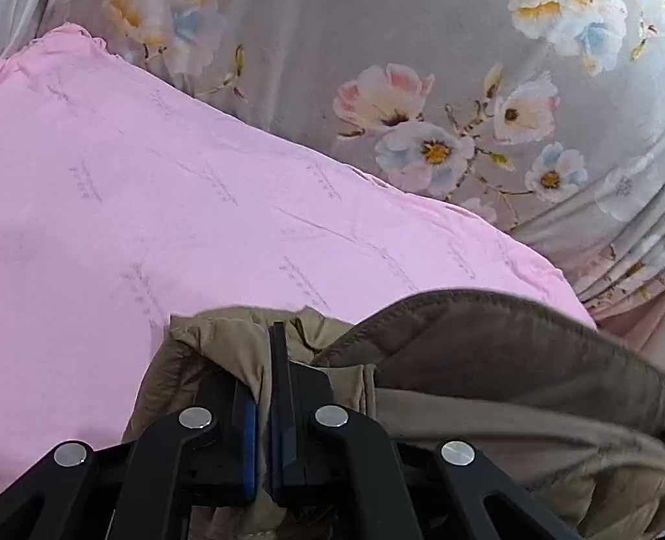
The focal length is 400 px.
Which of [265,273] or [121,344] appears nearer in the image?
[121,344]

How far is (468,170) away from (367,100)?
29.4cm

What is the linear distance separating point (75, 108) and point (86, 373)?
470 millimetres

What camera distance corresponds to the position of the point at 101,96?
580mm

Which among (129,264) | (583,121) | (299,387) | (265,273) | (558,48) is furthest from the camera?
(583,121)

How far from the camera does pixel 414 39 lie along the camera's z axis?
67.7 cm

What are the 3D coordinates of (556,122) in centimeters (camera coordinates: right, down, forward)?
(51.9, -31.2, 76.5)

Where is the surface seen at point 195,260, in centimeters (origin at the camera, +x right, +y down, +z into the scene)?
(-17.7, -1.1, 50.2)

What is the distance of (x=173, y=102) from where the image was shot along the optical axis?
71.8 centimetres

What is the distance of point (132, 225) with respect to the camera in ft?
1.58

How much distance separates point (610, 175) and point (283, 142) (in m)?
0.82

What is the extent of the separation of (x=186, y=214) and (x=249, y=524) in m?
0.53

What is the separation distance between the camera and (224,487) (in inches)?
2.62

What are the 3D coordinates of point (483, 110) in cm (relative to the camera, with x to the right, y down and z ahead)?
(33.5, -32.8, 77.4)

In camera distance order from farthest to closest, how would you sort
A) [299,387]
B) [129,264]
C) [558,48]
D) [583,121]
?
[583,121]
[558,48]
[129,264]
[299,387]

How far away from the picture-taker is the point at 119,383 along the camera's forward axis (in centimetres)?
32.8

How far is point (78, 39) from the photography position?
0.63 metres

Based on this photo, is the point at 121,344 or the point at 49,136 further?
the point at 49,136

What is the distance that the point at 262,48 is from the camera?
27.70 inches

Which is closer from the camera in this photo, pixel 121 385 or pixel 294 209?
pixel 121 385

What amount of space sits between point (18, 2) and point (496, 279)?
1161 millimetres

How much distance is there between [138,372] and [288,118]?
2.123ft

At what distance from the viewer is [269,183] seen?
70.5cm
